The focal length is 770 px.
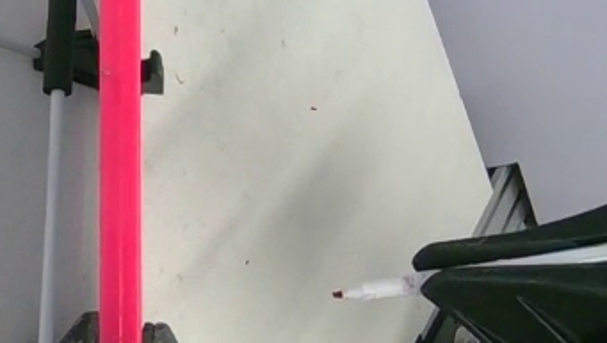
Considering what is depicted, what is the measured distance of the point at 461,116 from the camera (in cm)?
77.3

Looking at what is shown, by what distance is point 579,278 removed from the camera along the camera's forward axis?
0.325 metres

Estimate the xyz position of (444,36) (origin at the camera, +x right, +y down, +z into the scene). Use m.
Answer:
(0.130, -0.128, 0.798)

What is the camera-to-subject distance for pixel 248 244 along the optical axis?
49.4 centimetres

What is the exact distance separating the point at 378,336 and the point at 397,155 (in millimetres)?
152

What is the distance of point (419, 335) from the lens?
26.47 inches

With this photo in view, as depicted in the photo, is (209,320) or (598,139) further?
(598,139)

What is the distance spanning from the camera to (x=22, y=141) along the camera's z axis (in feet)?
1.163

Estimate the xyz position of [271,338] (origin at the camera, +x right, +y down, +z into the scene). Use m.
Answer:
(-0.022, 0.110, 0.505)

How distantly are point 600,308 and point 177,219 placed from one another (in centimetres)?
22.2

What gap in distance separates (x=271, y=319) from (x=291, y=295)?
0.086 ft

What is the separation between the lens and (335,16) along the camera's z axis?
1.975 feet

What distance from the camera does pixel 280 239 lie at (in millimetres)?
521

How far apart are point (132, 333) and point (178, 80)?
0.355 metres

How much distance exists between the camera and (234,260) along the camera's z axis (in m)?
0.481

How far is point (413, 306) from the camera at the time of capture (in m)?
0.669

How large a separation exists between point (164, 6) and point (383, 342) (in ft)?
1.062

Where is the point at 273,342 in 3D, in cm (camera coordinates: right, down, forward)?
(-2.1, 11.3, 50.7)

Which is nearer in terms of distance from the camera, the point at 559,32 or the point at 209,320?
the point at 209,320

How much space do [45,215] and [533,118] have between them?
0.570m
